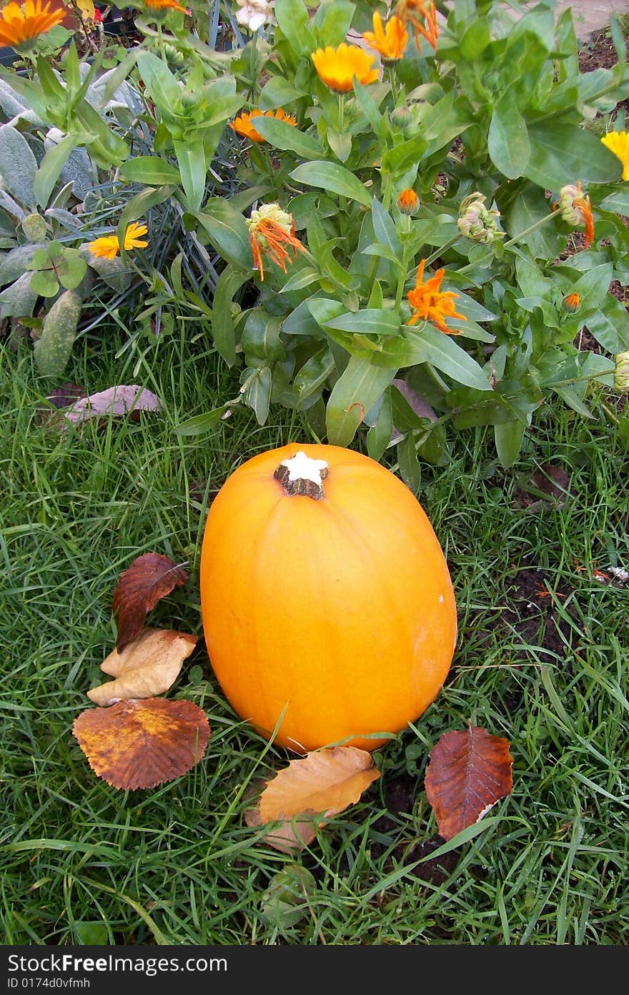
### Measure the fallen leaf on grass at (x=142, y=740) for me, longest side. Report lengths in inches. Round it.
4

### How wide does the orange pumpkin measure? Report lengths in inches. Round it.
7

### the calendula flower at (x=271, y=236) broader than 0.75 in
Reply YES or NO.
YES.

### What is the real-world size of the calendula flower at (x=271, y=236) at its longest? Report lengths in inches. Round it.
2

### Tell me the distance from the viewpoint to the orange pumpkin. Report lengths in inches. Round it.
30

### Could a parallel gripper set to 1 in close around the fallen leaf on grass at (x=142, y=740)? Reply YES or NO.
NO.

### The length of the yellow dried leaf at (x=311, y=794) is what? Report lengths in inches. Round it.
4

